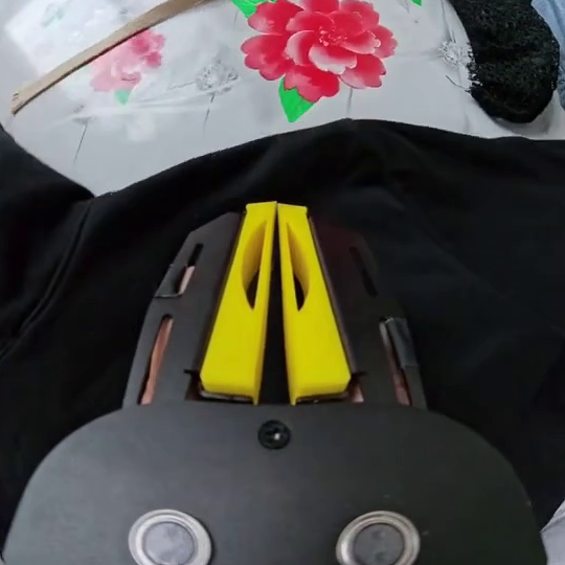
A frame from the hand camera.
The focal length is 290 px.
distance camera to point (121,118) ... 26.8 centimetres
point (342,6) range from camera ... 27.3 centimetres
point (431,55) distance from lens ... 28.2 centimetres
